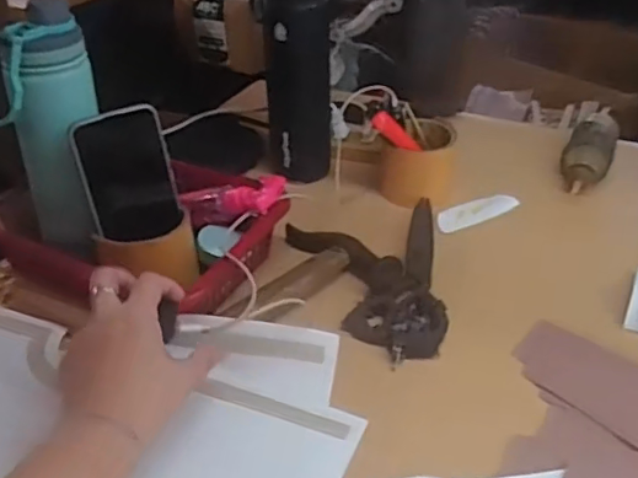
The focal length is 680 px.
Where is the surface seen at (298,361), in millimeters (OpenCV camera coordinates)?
(-17, 99, 554)

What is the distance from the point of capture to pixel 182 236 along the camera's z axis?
0.619 metres

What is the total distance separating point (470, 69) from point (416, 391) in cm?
176.3

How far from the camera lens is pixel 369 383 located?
55.6 centimetres

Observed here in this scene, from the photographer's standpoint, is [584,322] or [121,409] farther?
[584,322]

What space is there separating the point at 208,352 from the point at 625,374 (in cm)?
33.5

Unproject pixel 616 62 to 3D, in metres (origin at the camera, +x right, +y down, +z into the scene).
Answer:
(0.970, -0.578, 2.253)

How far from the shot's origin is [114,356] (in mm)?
456

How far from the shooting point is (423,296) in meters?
0.619

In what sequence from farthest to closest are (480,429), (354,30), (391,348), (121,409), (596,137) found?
(354,30) → (596,137) → (391,348) → (480,429) → (121,409)

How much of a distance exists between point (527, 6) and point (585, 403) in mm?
2351

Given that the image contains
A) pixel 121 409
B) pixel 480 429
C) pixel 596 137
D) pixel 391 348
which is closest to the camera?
pixel 121 409

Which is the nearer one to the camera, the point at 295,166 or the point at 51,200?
the point at 51,200

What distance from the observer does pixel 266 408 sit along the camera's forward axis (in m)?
0.527

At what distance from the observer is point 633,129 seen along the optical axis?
1871 mm

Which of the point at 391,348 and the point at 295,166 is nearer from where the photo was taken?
the point at 391,348

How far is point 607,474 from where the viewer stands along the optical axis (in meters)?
0.475

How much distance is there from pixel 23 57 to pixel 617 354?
545mm

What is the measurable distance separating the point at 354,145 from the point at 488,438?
1.391 ft

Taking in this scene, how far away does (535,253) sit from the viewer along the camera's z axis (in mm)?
686

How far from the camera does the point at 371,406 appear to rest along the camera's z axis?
1.772ft

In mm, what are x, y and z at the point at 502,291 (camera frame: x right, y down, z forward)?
(170, 49, 644)

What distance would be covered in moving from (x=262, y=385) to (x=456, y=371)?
161 mm
